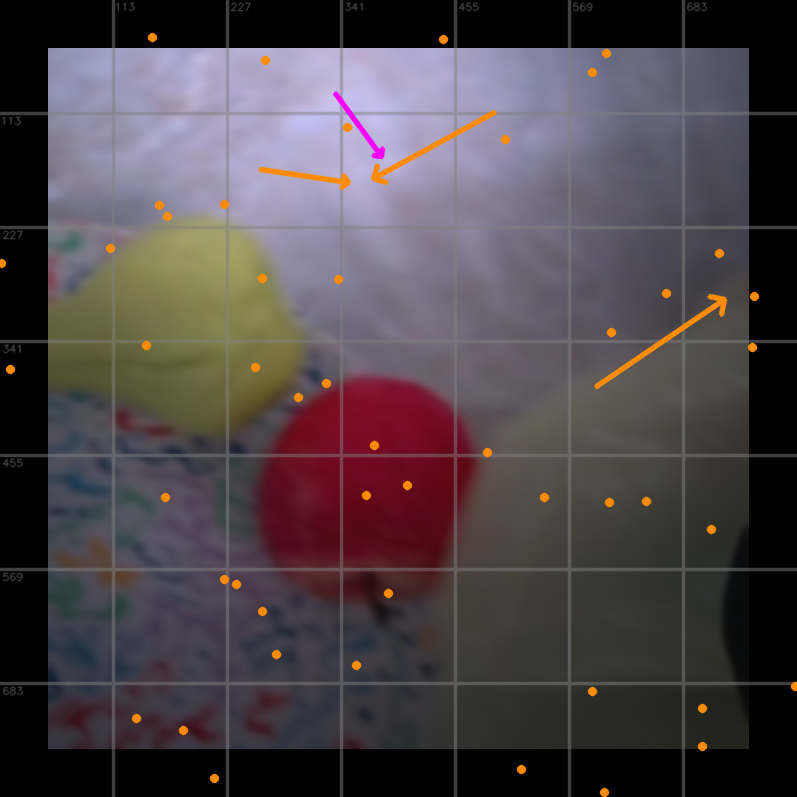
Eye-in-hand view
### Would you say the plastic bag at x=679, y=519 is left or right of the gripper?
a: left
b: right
b: right

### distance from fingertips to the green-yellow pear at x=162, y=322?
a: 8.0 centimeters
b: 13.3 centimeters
b: 13.3 centimeters

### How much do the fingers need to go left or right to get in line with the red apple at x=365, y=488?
0.4 centimeters to the left

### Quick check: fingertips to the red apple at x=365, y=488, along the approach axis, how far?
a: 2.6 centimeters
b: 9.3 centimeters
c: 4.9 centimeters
b: 9.3 centimeters

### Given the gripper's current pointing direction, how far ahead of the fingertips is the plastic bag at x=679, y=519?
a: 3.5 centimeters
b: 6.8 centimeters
b: 6.8 centimeters

